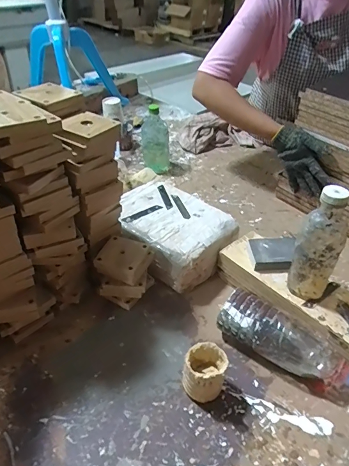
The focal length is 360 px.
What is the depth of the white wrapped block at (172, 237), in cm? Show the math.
Opposite edges: (121, 198), (216, 263)
Physical size ~ 26.3 cm
Size in the image = sqrt((216 - 121)**2 + (263 - 198)**2) = 115 px
Depth = focal length * physical size / size in the image = 360 * 26.3 / 115 = 82.3 cm
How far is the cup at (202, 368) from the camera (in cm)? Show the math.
Opposite edges: (205, 341), (205, 403)
Physical size ~ 9.8 cm
Size in the image = 403 - 341 = 62 px
Depth = focal length * physical size / size in the image = 360 * 9.8 / 62 = 56.9 cm
